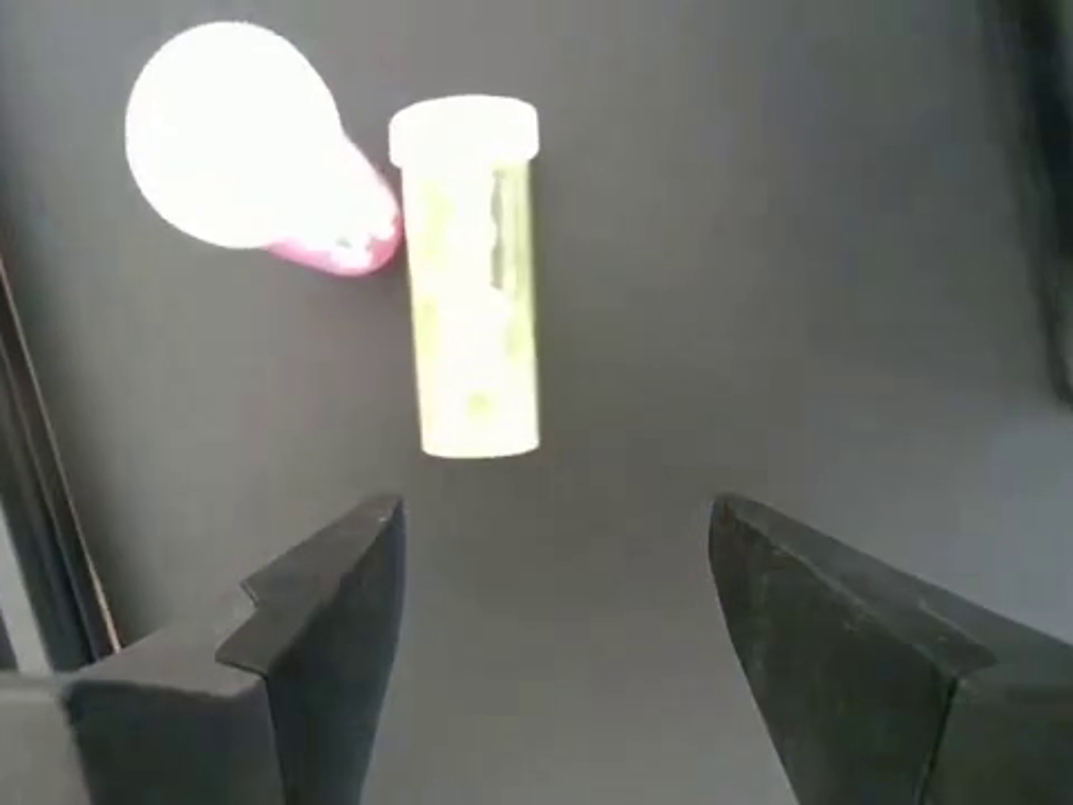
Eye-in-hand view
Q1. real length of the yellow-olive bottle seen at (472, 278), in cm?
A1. 6.5 centimetres.

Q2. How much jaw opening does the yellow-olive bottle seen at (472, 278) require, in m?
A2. 0.023 metres.

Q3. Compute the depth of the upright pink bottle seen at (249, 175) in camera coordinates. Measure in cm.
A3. 8.7 centimetres.

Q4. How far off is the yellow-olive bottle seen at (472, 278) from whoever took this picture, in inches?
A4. 5.3 inches.

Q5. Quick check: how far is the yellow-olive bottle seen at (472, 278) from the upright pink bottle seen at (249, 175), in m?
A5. 0.054 metres.

